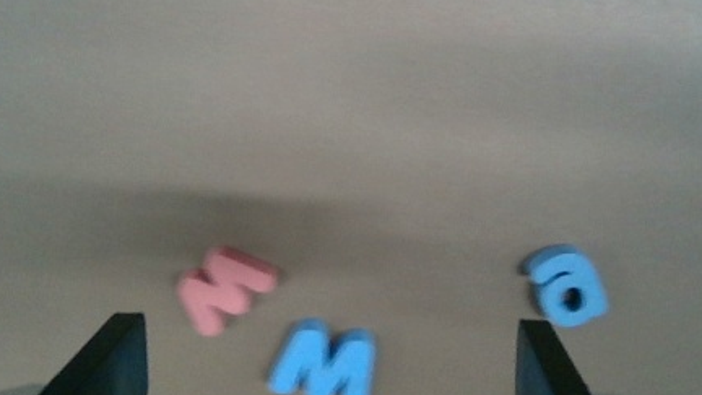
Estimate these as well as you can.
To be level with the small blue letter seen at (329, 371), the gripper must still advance 8 centimetres.
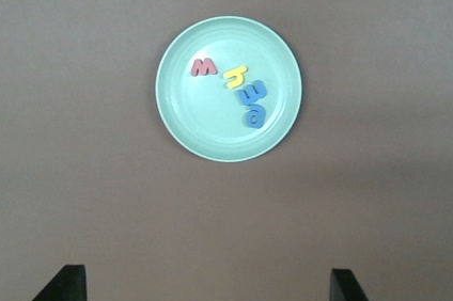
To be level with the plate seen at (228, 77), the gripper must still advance 43 centimetres.
